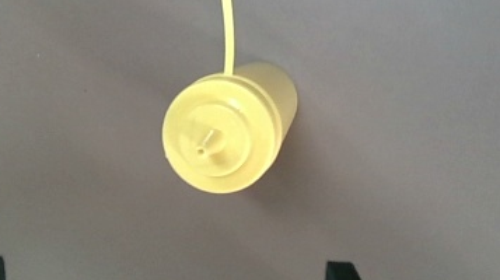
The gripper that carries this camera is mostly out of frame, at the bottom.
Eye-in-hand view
To be in line with the yellow squeeze bottle located at (226, 125), the fingertips should slide 0.9 inches right.
The distance from the camera to the yellow squeeze bottle located at (226, 125) is 10.8 inches.
